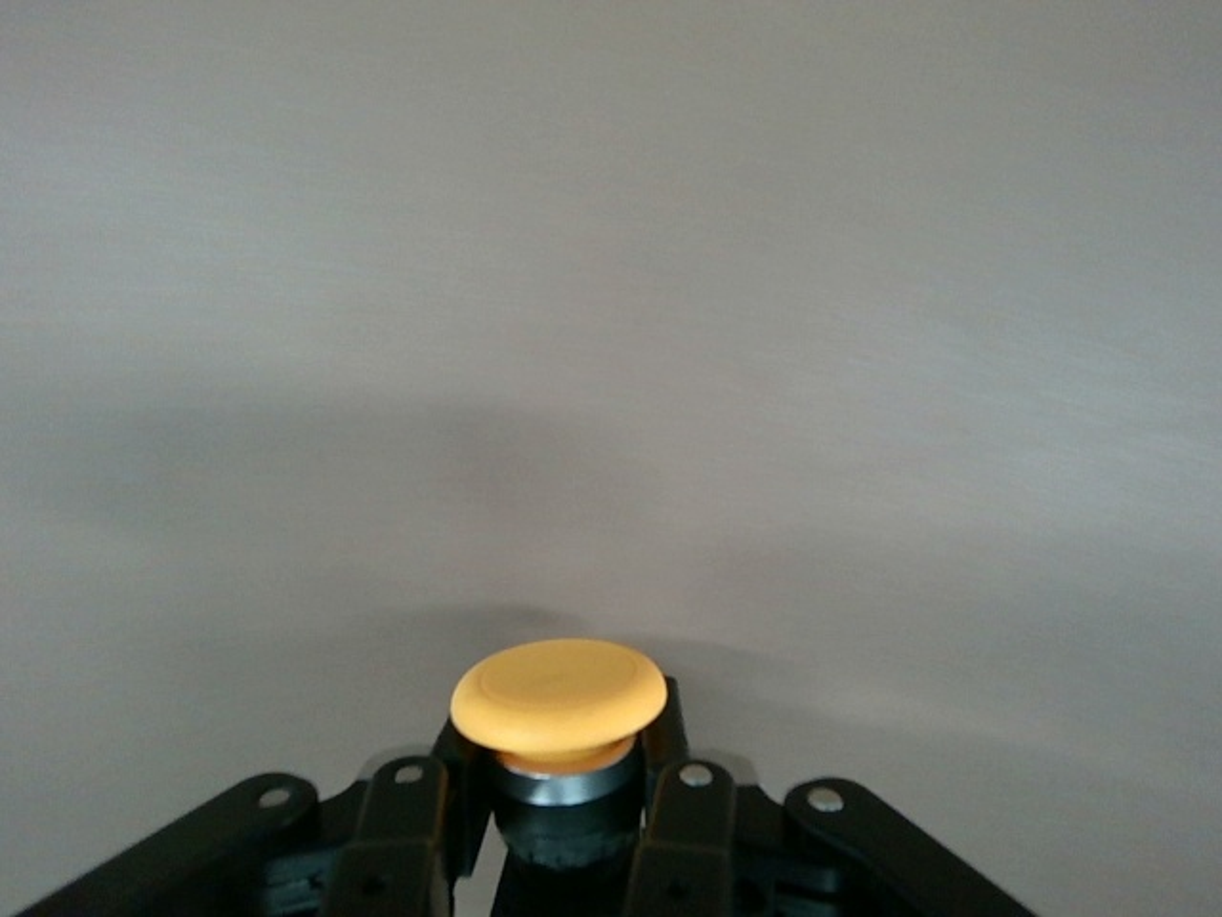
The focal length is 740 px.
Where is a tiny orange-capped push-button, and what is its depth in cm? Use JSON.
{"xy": [558, 707], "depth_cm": 12.4}
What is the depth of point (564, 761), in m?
0.125
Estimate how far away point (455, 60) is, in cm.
17.5
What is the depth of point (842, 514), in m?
0.175
